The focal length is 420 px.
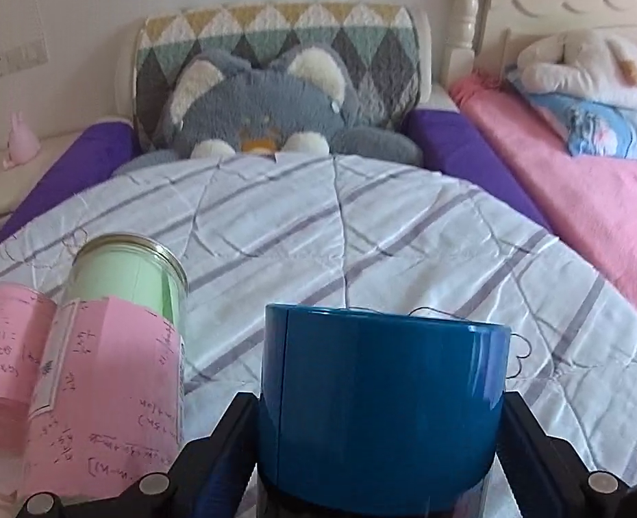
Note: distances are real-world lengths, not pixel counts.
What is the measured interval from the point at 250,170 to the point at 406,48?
0.689m

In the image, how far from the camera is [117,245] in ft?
0.616

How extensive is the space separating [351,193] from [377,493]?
266mm

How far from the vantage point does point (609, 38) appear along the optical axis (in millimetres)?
782

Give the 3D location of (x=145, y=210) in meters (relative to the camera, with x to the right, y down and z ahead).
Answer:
(-0.137, -0.039, 0.313)

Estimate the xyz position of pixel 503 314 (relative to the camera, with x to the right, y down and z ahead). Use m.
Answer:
(0.106, 0.031, 0.224)

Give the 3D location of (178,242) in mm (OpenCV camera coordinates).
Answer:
(-98, -13, 283)

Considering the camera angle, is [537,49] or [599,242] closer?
[599,242]

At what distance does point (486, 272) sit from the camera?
25.1 centimetres

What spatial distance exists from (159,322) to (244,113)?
68.3cm

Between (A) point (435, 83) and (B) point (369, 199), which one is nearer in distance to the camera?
(B) point (369, 199)

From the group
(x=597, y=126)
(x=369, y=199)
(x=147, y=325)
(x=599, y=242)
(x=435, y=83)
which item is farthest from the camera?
(x=435, y=83)

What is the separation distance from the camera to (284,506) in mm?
85

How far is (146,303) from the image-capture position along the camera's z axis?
0.568 feet

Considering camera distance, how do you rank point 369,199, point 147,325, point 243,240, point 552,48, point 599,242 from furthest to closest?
point 552,48 > point 599,242 > point 369,199 > point 243,240 > point 147,325

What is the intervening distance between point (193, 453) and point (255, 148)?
2.441ft

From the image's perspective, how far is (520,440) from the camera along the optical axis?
84 mm

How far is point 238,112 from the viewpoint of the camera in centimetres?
77.6

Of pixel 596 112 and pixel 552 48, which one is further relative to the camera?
pixel 552 48

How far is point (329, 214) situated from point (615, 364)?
0.215m

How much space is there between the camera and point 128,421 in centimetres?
12.7

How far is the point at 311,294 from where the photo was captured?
241 millimetres

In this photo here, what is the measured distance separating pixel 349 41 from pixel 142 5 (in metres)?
0.576
